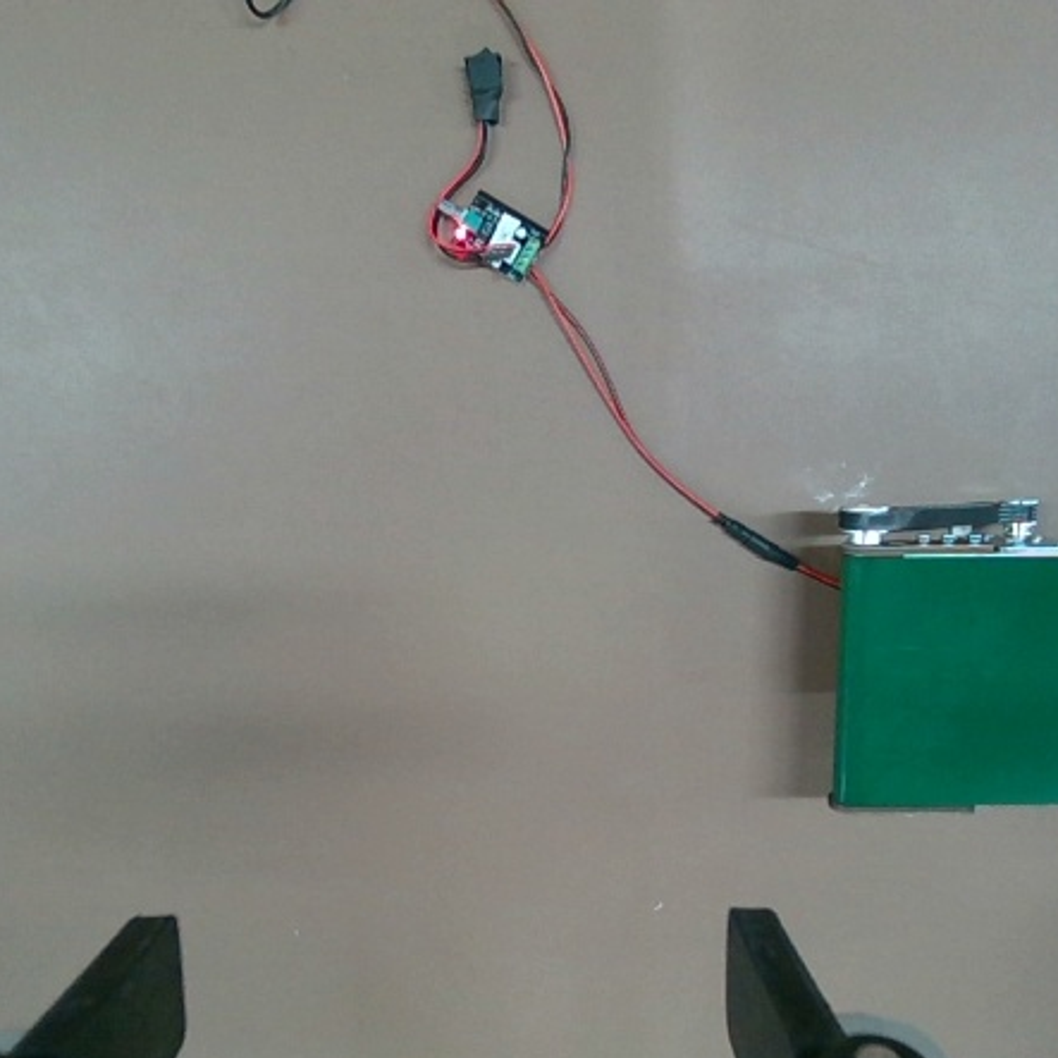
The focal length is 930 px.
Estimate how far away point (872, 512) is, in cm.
51.3
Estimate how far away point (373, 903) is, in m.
0.639
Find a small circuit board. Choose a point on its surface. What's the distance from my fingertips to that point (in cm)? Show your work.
Where the fingertips would meet: pixel (460, 933), depth: about 16.4 cm
Small circuit board: pixel (493, 228), depth: about 54.8 cm
Ahead = object depth - fingertip depth = 54.8 - 16.4 = 38.4 cm
Right of the fingertips: about -0.5 cm
Down from the fingertips: about -27.3 cm
Straight-line distance = sqrt(ahead^2 + right^2 + down^2) = sqrt(38.4^2 + (-0.5)^2 + (-27.3)^2) = 47.1 cm
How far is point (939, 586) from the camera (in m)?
0.516
